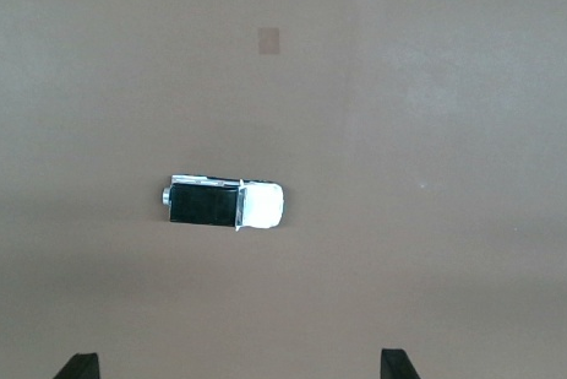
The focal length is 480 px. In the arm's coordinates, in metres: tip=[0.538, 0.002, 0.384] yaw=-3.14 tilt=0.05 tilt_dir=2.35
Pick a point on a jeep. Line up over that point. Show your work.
Jeep: at (224, 206)
Going straight down, the gripper lands at: (252, 196)
Offset right in the picture ≈ -0.030 m
Offset up in the picture ≈ -0.008 m
Picture right, in the arm's axes = (cos(yaw), sin(yaw)) = (cos(-3.14), sin(-3.14)) = (-1.000, -0.002)
Picture up, in the arm's axes = (-sin(yaw), cos(yaw)) = (0.002, -1.000)
Move = offset right × picture right + offset up × picture up = -0.030 × (-1.000, -0.002) + (-0.008) × (0.002, -1.000) = (0.030, 0.008) m
Goal = tip + move = (0.538, 0.002) + (0.030, 0.008) = (0.568, 0.010) m
Distance to move = √(0.030² + 0.008²) = 0.031 m
Already lined up (within 0.02 m)? 0.031 ≥ 0.02, so no
